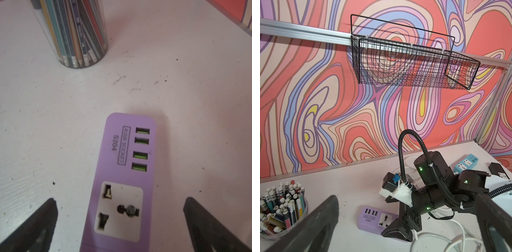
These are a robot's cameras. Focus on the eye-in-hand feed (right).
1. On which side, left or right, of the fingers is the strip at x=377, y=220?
Left.
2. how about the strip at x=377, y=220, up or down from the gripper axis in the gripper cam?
Down.
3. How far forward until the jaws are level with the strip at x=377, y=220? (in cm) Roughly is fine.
Around 19cm.
